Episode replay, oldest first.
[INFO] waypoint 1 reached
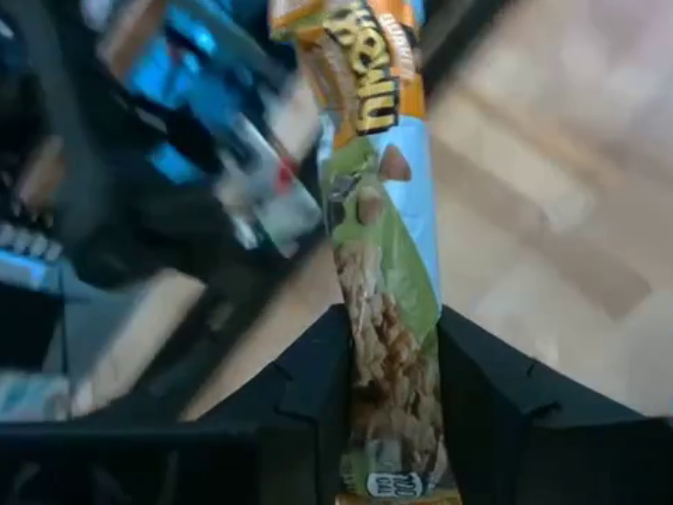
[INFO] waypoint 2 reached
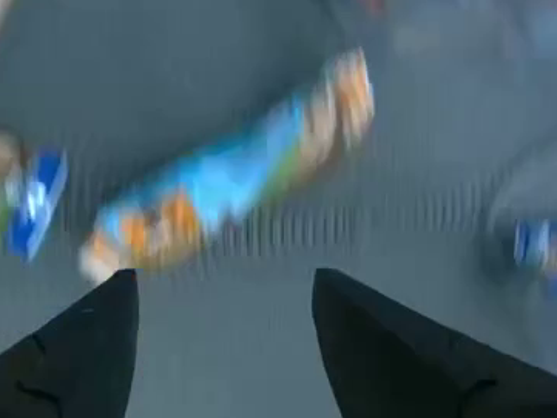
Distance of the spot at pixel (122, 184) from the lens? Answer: 8.3 inches.
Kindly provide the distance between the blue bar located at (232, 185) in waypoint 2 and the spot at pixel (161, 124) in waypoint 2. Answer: Roughly 1.7 inches.
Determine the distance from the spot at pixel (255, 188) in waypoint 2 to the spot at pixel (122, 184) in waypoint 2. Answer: About 2.3 inches apart.
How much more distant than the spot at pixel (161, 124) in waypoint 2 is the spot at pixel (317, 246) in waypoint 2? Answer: The spot at pixel (317, 246) in waypoint 2 is 1.6 inches farther back.
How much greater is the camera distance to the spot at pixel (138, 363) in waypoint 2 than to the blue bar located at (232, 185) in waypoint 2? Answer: 1.5 inches farther.
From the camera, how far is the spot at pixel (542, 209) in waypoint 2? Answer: The spot at pixel (542, 209) in waypoint 2 sits about 11.3 inches away.
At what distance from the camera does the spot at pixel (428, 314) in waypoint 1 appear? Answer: The depth is 3.4 inches.
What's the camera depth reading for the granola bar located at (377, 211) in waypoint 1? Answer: I'd say 3.4 inches.
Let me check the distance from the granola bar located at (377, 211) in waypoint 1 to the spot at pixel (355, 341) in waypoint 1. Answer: Estimated: 1.0 inches.
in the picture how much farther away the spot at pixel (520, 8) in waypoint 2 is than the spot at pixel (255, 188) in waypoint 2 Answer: About 2.0 inches further away.
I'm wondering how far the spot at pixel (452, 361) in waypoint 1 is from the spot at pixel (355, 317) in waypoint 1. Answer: Approximately 0.8 inches.
